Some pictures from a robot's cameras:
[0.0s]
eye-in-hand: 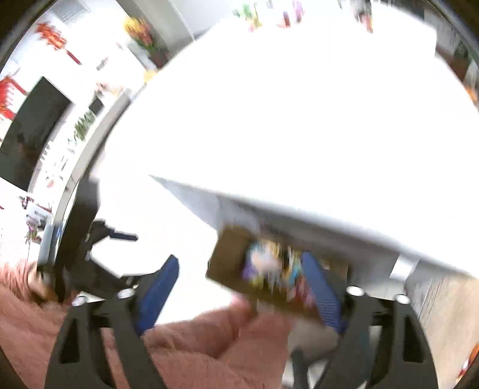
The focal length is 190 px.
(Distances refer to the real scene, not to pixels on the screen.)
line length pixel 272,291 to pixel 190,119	0.659 m.
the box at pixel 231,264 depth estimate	0.641 m.
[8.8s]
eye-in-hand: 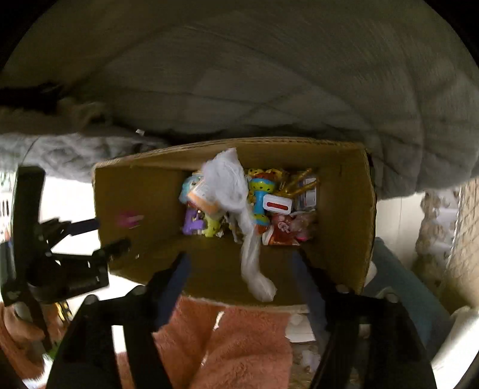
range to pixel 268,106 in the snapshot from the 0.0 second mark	0.218 m.
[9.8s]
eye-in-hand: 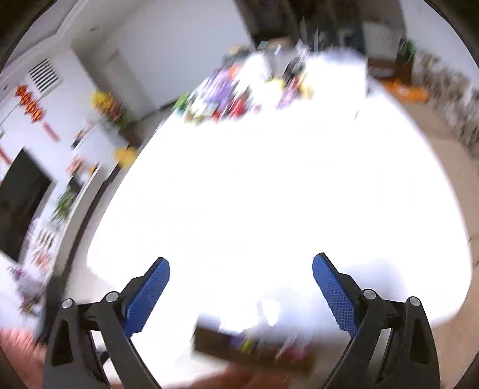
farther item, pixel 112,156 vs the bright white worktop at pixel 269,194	Pixel 112,156.
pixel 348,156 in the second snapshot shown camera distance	0.202 m.
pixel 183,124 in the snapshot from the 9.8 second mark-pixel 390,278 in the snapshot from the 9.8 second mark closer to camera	Pixel 390,278 in the snapshot from the 9.8 second mark.
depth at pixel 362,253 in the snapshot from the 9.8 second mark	0.175 m.
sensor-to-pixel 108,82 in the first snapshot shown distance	1.627 m.
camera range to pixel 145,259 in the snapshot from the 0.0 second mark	1.105 m.
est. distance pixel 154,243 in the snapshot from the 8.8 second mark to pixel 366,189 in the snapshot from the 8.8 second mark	0.404 m.
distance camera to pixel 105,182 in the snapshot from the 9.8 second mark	2.219 m.
